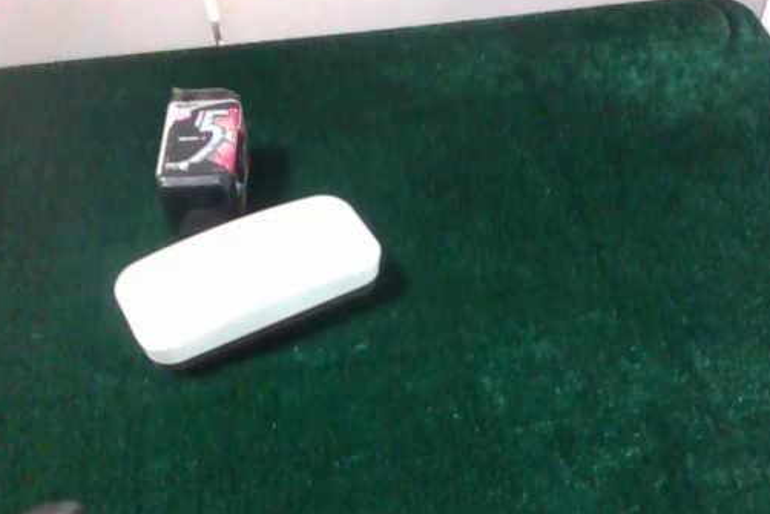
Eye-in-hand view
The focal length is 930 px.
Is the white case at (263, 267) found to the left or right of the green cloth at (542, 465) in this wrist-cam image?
left
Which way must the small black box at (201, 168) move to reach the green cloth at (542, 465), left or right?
right
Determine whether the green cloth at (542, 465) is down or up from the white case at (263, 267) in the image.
down
